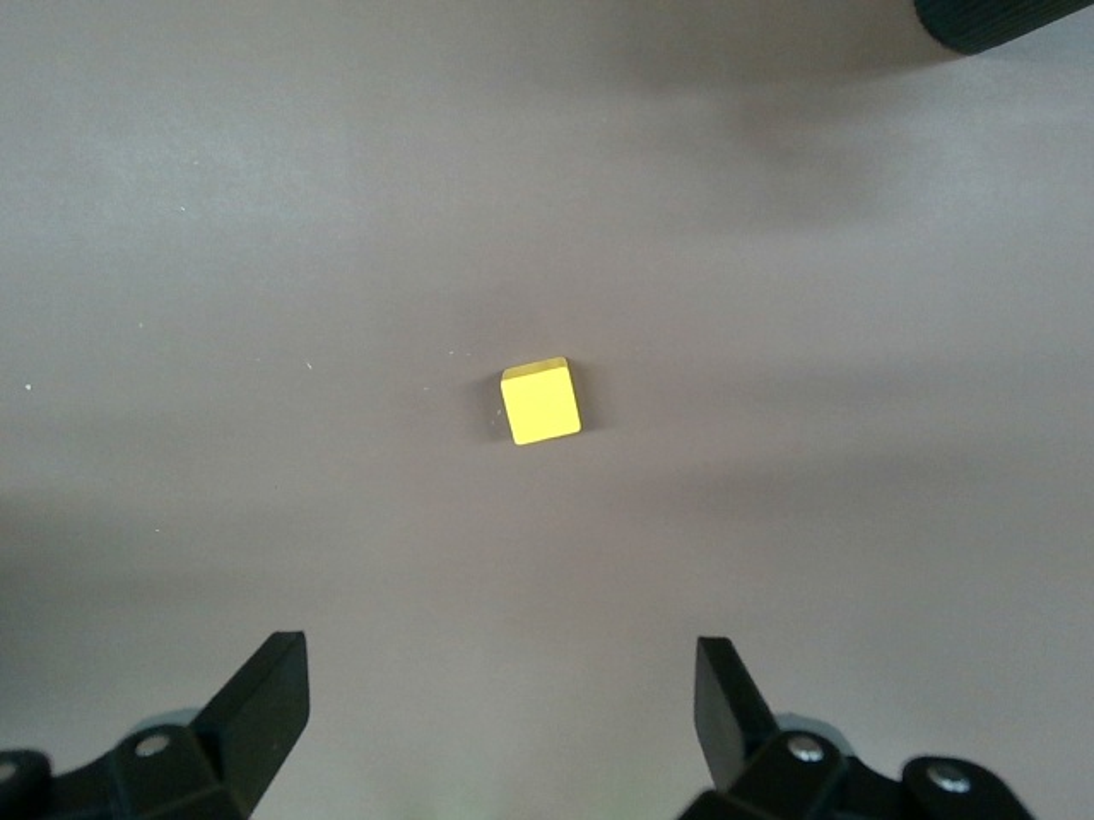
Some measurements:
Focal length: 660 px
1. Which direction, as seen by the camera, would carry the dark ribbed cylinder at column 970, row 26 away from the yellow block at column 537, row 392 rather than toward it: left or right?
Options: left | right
right
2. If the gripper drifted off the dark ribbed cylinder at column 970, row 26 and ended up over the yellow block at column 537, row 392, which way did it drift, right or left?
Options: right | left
left
